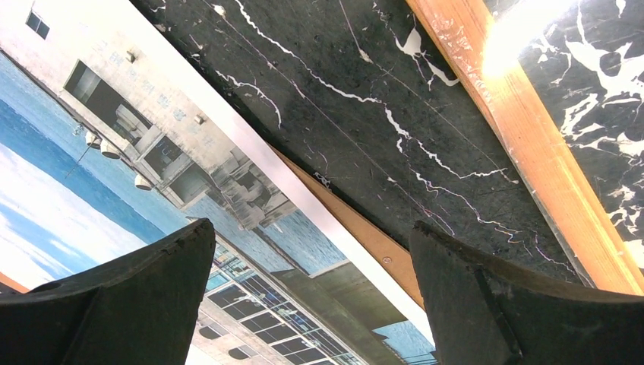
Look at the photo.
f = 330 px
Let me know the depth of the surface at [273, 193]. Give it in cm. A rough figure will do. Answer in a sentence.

The surface at [273, 193] appears at a camera distance of 18 cm.

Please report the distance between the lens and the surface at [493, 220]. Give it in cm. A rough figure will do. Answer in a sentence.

In camera coordinates, the surface at [493, 220] has a depth of 17 cm.

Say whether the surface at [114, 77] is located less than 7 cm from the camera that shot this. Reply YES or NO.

NO.

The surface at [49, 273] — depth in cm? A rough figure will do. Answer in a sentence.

The estimated depth of the surface at [49, 273] from the camera is 28 cm.

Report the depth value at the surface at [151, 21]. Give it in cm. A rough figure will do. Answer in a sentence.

The surface at [151, 21] appears at a camera distance of 15 cm.

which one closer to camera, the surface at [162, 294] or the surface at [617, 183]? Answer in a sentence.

From the camera's viewpoint, the closer of the surface at [162, 294] and the surface at [617, 183] is the surface at [162, 294].

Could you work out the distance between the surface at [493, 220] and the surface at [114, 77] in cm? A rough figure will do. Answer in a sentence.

distance from the surface at [493, 220] to the surface at [114, 77] is roughly 21 cm

